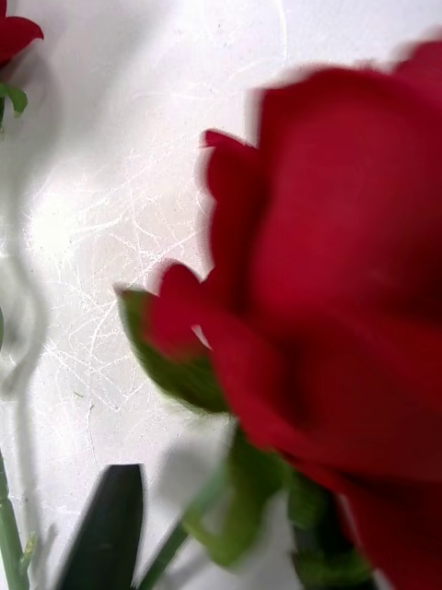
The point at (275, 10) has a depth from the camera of 10.3 cm.
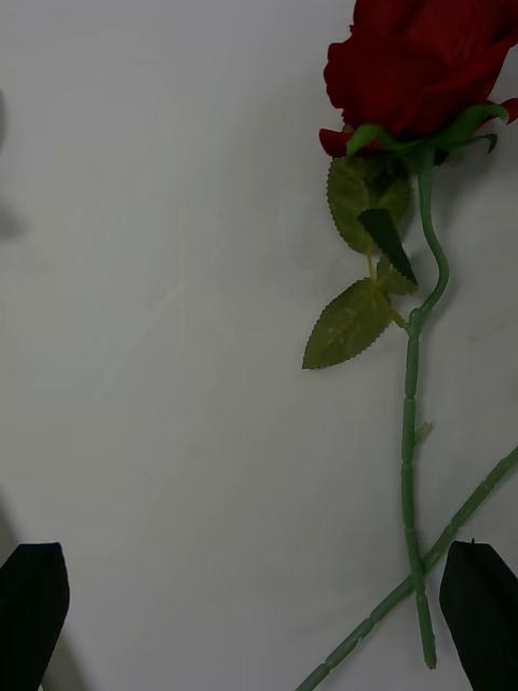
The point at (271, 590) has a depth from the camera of 24.4 cm.
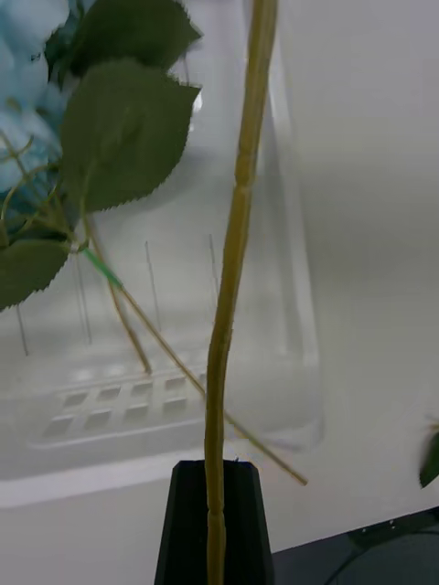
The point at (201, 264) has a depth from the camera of 29.5 cm.
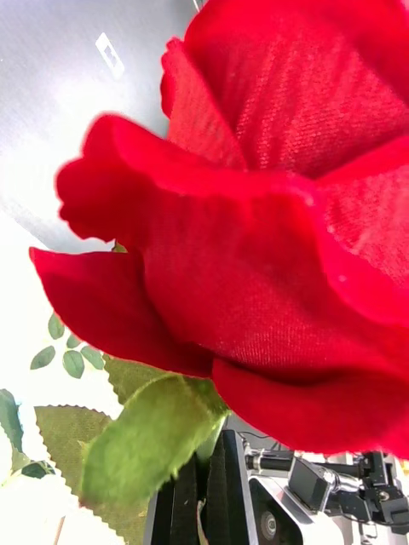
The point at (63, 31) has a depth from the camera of 166.4 cm.
